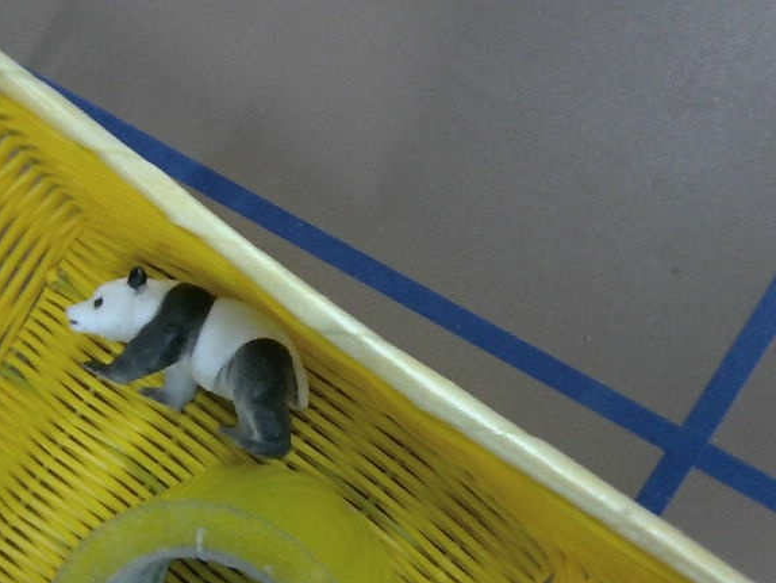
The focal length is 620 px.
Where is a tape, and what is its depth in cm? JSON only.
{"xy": [269, 524], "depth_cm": 18.1}
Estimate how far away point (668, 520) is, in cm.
21.9
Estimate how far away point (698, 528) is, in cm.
21.7
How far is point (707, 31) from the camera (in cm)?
21.7
